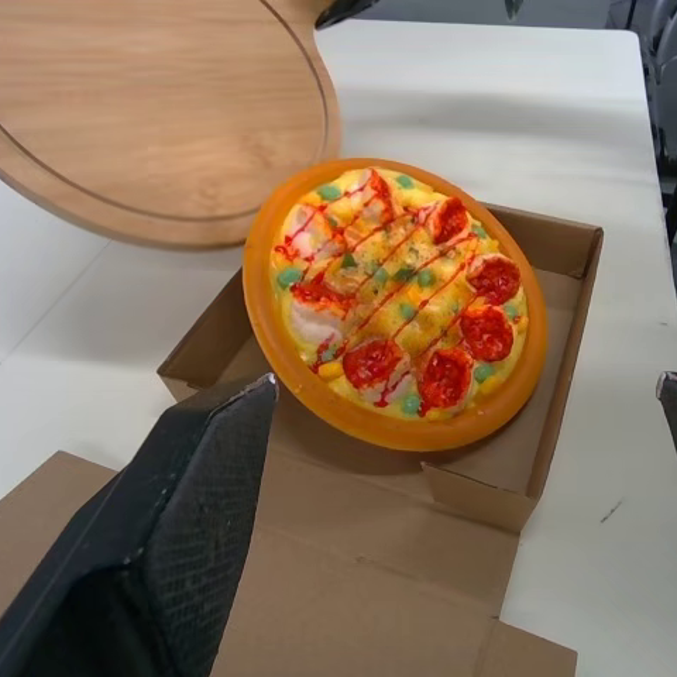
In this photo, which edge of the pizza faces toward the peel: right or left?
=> left
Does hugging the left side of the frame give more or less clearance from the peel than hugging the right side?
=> less
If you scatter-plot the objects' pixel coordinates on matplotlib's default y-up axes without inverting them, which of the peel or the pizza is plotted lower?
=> the peel
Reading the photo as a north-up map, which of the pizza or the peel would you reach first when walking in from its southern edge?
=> the pizza
